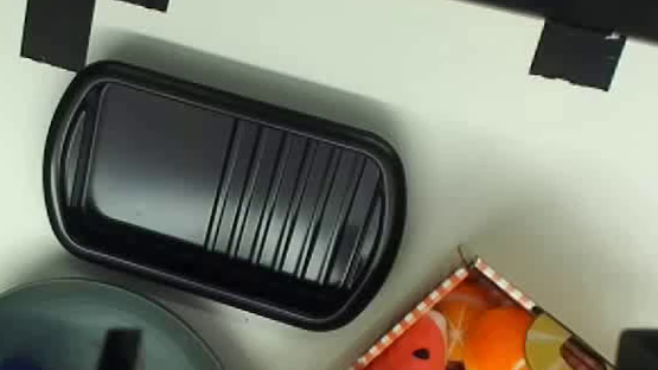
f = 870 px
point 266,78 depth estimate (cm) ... 60.8
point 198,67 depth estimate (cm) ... 61.0
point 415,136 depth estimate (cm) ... 60.9
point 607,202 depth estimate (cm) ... 61.0
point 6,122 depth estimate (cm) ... 64.0
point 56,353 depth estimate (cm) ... 68.9
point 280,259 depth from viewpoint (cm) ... 65.0
